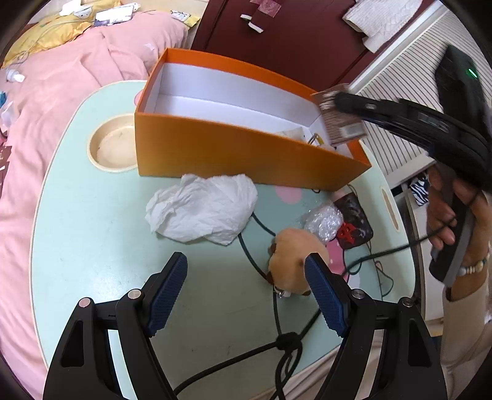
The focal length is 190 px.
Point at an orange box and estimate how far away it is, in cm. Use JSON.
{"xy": [211, 114], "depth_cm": 20.4}
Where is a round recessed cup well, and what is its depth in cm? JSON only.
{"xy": [111, 152], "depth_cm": 15.4}
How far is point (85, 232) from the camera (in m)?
0.105
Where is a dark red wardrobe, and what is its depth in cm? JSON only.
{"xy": [332, 57], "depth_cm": 63.3}
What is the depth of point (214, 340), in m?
0.110
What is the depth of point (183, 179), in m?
0.121
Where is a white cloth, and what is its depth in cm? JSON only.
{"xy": [212, 209], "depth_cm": 13.1}
